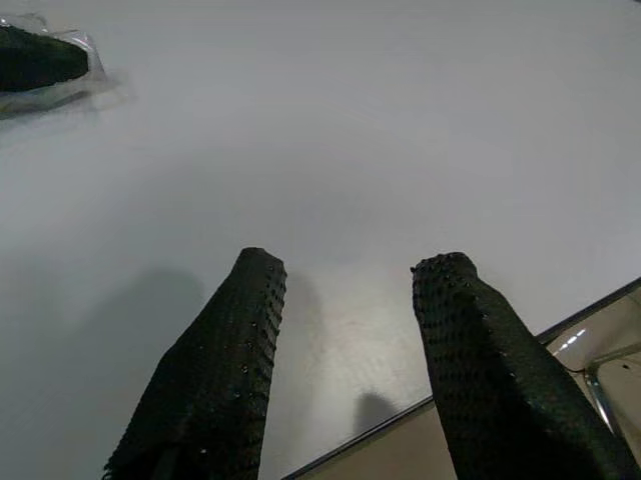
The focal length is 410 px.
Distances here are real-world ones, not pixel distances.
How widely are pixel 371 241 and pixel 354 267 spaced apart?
0.014 m

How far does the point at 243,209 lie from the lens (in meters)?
0.156

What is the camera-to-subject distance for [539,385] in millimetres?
57

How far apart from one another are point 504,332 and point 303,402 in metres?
0.065

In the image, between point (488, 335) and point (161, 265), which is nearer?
point (488, 335)

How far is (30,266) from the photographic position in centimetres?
13.2

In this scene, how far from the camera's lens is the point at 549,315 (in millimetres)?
137

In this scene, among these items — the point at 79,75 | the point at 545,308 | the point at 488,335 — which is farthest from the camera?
the point at 79,75

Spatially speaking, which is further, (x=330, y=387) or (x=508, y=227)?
(x=508, y=227)

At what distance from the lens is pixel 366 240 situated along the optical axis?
0.151 m

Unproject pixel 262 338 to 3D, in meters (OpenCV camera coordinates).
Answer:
(-0.010, 0.018, 0.070)

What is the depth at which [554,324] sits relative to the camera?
0.442 ft

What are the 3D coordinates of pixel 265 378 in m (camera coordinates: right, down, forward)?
(-0.009, 0.025, 0.070)

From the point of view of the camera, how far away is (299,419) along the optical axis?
0.109 metres

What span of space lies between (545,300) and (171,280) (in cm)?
12.6

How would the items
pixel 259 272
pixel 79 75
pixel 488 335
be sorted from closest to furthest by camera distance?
pixel 488 335 < pixel 259 272 < pixel 79 75

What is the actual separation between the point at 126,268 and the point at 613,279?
0.172 m

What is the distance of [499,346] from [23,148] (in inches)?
7.41

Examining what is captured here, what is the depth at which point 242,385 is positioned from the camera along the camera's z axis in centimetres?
6.3

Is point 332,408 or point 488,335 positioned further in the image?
point 332,408

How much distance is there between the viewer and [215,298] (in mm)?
79

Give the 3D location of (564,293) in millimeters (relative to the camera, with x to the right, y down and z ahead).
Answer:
(86, 21, 144)

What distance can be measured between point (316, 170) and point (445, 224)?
5.7cm
